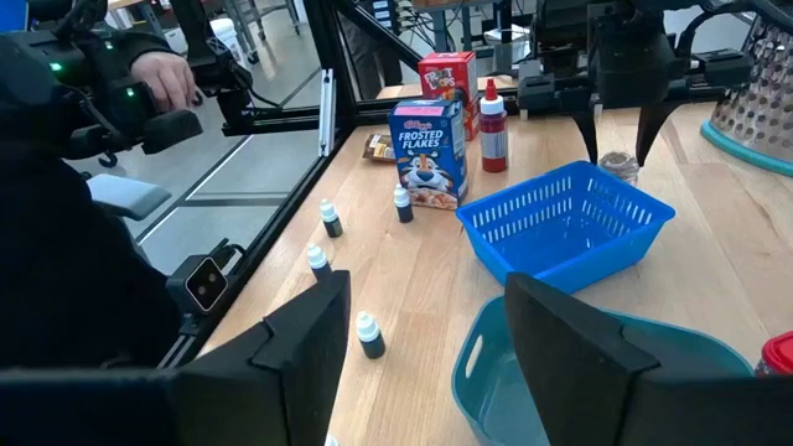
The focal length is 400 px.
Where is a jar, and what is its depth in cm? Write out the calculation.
Pixel: (616, 166)
Endpoints: (604, 154), (637, 172)
Size in the image = √((637 − 604)² + (172 − 154)²) = 38 px
True size ≈ 3.8 cm
Depth = focal length × true size ÷ size in the image = 400 × 3.8 ÷ 38 = 40.0 cm
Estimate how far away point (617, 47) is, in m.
0.309
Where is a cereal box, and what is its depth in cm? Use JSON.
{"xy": [426, 148], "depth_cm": 44.6}
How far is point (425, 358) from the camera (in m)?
0.334
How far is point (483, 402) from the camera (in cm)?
28.8
